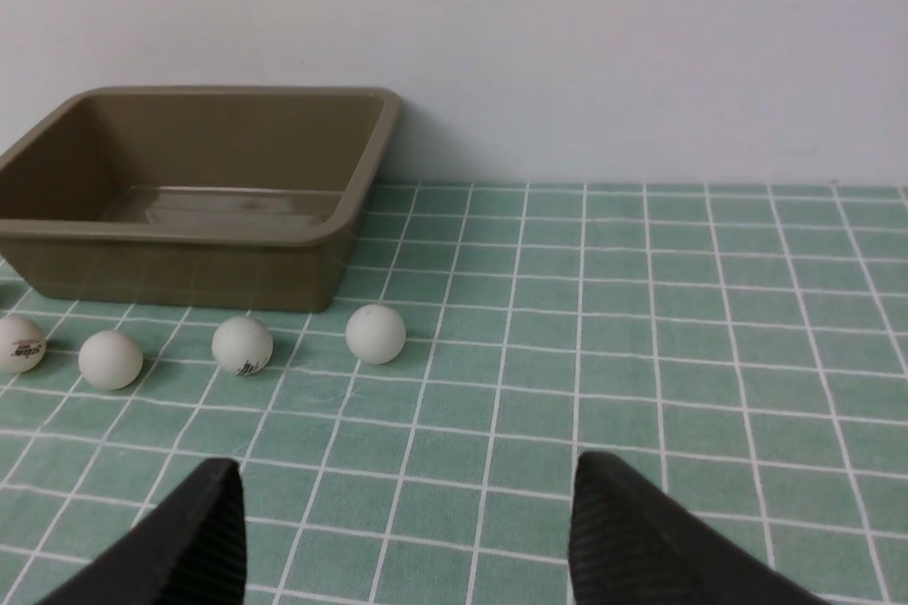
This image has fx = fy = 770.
In actual dimensions, is the ball at (x=376, y=334) or the box at (x=159, y=239) shorter in length?

the ball

To be centred horizontally in the shot, must the box at (x=159, y=239) move to the right or to the left?

right

Compared with the ball at (x=376, y=334), is the box at (x=159, y=239) further right or left in the photo?

left

In this photo, which way must the box at (x=159, y=239) travel vertically to reach the ball at (x=376, y=334): up or down?

down

